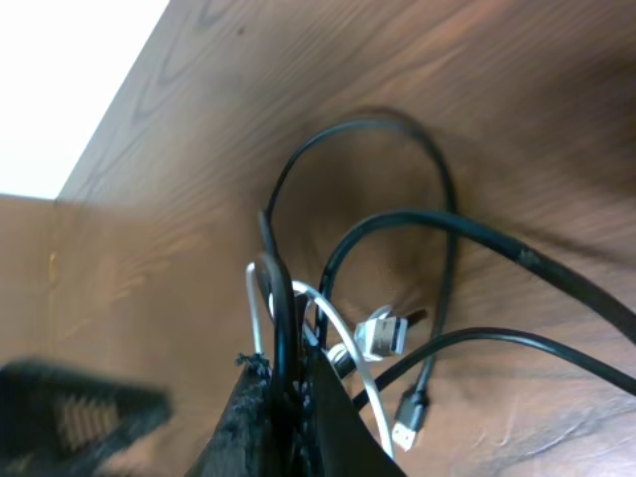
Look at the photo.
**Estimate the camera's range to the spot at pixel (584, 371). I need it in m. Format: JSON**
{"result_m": 0.194}

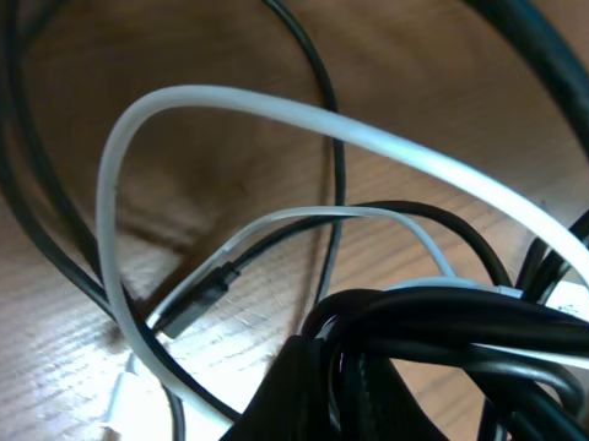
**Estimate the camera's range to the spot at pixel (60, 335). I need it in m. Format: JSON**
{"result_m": 0.148}

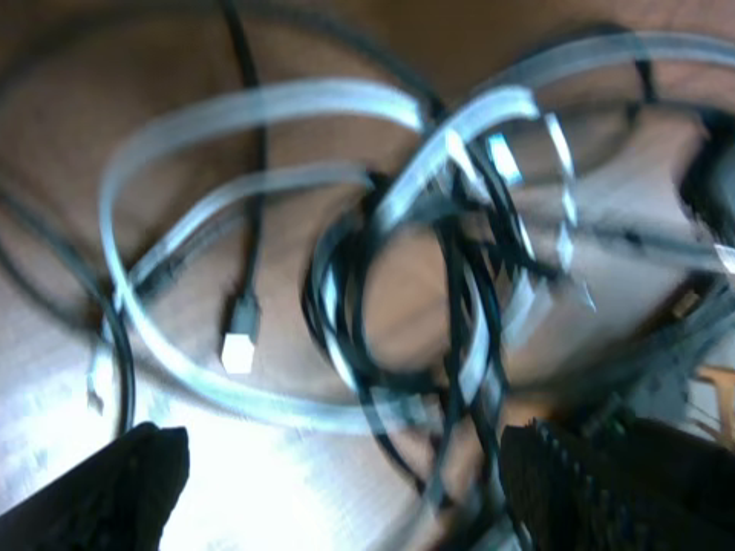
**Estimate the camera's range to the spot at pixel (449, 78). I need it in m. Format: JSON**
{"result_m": 0.278}

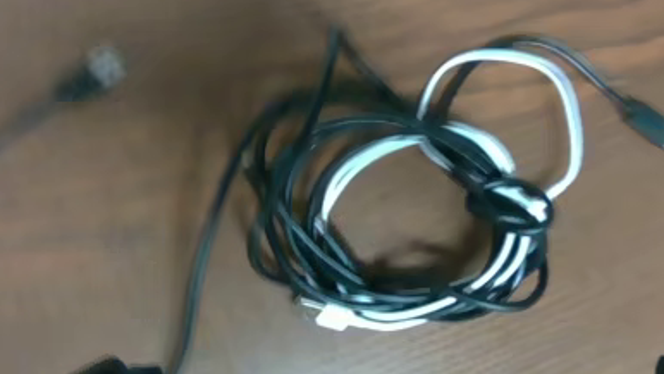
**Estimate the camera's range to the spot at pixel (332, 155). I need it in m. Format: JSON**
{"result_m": 0.286}

